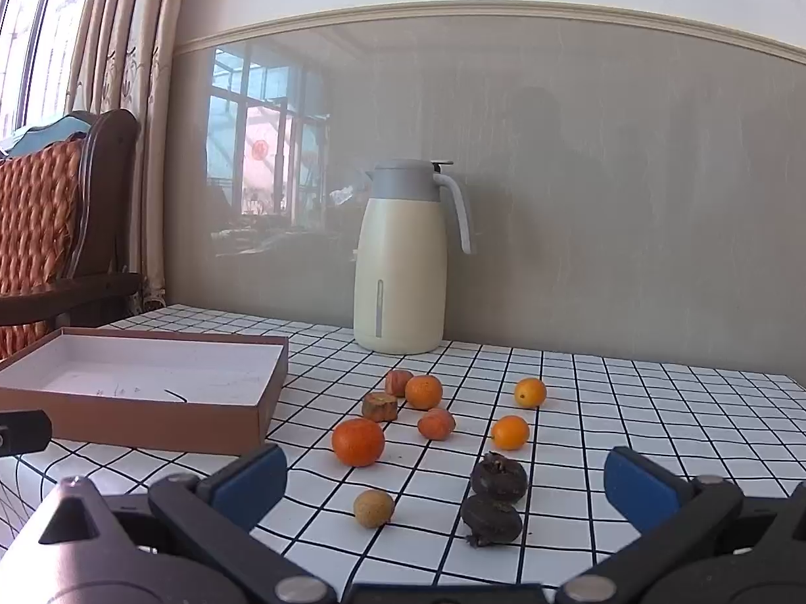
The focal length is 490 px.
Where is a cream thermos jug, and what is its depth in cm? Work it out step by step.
Location: (402, 250)
Opposite edges: (408, 353), (419, 160)
Apparent size = √((419 − 408)² + (353 − 160)²) = 193 px
True size ≈ 26.7 cm
Depth = focal length × true size ÷ apparent size = 490 × 26.7 ÷ 193 = 67.8 cm
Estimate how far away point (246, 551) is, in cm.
6.3
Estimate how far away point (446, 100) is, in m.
0.729
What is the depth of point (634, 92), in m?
0.663
